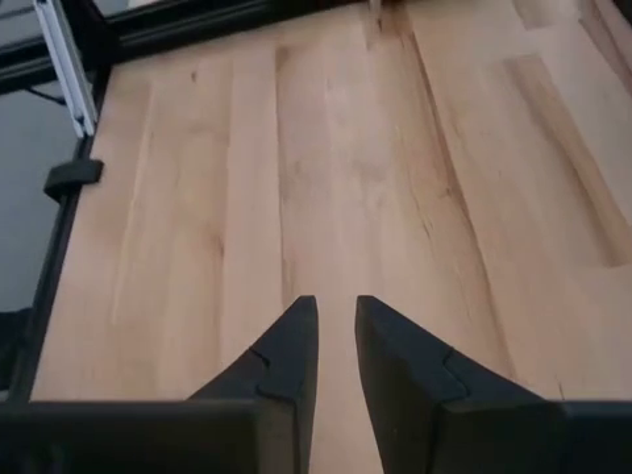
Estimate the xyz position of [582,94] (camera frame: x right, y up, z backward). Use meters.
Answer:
(0.207, 0.111, -0.337)

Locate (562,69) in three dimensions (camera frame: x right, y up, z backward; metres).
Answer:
(0.201, 0.137, -0.352)

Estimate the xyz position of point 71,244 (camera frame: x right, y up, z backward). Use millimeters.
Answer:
(-216, -6, -368)

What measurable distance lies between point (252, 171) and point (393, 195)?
122 mm

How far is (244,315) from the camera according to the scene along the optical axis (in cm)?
30.2

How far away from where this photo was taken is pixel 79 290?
0.342m

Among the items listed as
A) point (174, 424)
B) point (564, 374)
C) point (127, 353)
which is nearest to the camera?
point (174, 424)

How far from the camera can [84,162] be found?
1.324 feet

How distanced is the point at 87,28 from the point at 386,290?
1.396 feet

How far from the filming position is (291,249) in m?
0.321

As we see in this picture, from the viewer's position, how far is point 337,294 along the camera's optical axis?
29.7 centimetres

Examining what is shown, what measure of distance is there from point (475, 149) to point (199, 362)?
0.848ft

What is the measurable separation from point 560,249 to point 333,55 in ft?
0.884

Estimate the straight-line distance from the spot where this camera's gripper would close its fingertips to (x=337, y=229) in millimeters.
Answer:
214

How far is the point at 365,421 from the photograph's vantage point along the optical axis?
0.835 ft

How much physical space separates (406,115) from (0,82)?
1.569 feet

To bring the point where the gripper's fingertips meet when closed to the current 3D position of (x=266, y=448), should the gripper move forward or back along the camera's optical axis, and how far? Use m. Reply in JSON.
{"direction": "back", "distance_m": 0.073}

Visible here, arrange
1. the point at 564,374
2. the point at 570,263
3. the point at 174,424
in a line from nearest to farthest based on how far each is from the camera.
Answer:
the point at 174,424, the point at 564,374, the point at 570,263

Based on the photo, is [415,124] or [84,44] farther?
[84,44]

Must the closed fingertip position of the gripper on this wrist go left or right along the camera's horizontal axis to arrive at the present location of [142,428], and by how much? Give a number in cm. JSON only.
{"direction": "left", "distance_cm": 2.1}

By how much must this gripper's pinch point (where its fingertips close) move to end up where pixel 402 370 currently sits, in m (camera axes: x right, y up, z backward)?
(0.008, -0.003, 0.037)

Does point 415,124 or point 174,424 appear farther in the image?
point 415,124

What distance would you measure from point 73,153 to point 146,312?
0.717ft

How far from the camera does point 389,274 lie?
0.296 metres

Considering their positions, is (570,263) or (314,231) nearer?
(570,263)

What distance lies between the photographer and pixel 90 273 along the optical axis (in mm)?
348

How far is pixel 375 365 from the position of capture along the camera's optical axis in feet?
0.285
